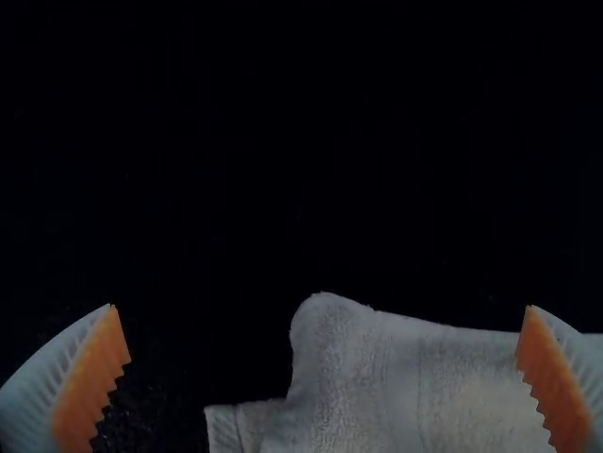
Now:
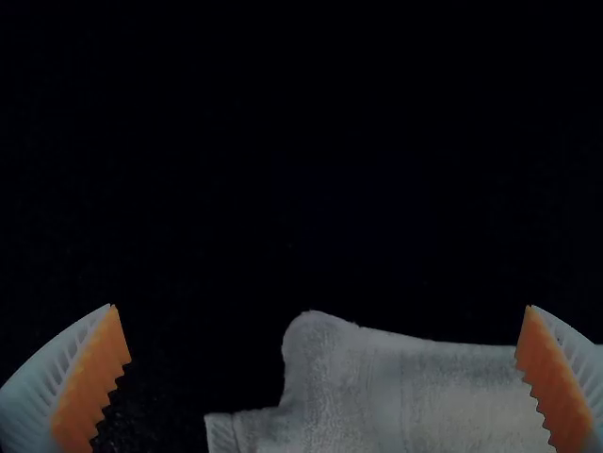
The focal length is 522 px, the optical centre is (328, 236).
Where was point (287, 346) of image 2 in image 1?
[296, 332]
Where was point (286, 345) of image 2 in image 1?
[295, 331]
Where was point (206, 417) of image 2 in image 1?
[207, 410]
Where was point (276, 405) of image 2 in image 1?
[283, 397]
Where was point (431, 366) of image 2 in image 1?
[452, 355]
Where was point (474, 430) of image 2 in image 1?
[495, 425]
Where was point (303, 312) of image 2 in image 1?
[314, 294]
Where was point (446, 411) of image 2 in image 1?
[466, 404]
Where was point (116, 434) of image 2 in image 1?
[109, 427]
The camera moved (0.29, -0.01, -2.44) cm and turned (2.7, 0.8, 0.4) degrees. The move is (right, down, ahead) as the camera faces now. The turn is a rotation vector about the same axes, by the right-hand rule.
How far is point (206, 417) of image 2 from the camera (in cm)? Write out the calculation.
In image 1: (207, 410)
Lens distortion: too large to triangulate
Estimated depth ≈ 24.0 cm
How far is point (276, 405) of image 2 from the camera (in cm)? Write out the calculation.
In image 1: (283, 397)
Lens distortion: too large to triangulate
Estimated depth ≈ 25.9 cm
